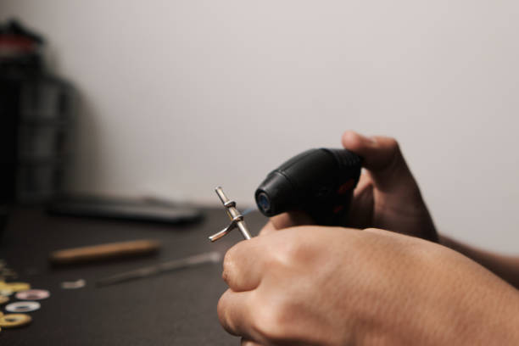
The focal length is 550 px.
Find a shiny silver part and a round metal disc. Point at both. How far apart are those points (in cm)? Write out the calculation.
Shiny silver part: pixel (162, 268), depth ~ 52.3 cm
Round metal disc: pixel (22, 306), depth ~ 41.3 cm
Gap in the image plane ~ 8.6 cm
Depth gap = 52.3 - 41.3 = 11.0 cm
Total distance = sqrt(gap in the image plane**2 + depth gap**2) = sqrt(8.6**2 + 11.0**2) = 14.0 cm
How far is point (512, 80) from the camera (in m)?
0.694
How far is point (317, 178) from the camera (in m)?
0.431
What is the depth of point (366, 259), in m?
0.306
